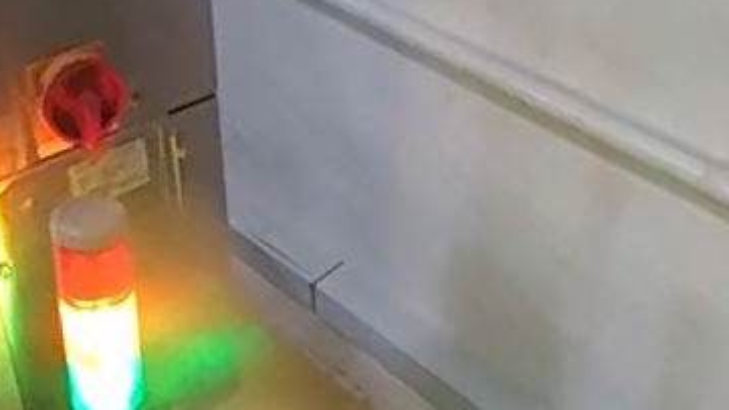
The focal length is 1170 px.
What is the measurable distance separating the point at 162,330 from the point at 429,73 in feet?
1.875

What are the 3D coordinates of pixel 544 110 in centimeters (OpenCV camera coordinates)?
(20.7, -10.9, 139.3)

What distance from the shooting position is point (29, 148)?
32.24 inches

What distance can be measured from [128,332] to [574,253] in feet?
2.700

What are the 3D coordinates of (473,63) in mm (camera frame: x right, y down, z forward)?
(128, -167, 1418)

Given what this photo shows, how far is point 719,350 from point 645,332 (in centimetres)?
10.3

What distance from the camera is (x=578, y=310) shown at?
153.4 cm

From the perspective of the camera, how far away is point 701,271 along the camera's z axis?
138.1 cm

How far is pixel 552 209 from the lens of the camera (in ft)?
4.843

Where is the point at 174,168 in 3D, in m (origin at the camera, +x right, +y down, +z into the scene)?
(-0.156, -0.030, 0.951)

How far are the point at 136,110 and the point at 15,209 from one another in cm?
11.6

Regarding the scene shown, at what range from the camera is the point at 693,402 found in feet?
4.759

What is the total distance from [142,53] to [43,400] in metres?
0.304

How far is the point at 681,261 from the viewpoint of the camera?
4.574 ft

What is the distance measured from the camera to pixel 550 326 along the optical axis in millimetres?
1573

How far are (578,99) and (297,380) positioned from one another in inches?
32.14

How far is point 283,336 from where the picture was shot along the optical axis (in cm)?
194.0

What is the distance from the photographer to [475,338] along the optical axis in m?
1.668
